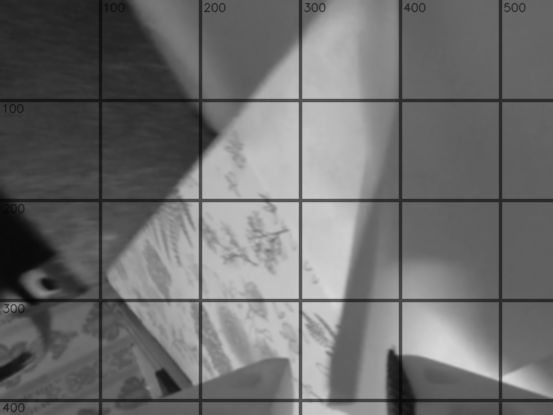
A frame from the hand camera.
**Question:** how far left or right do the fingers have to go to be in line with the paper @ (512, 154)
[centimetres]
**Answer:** 2.8 cm to the right

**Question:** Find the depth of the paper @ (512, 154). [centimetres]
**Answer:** 7.8 cm

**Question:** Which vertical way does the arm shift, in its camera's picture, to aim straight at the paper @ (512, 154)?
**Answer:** Up

